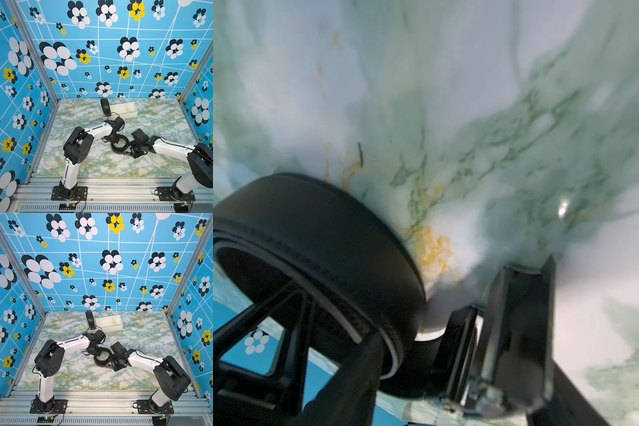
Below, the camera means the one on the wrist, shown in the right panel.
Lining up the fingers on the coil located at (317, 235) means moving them 5cm left and 4cm up.
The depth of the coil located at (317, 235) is 9cm.
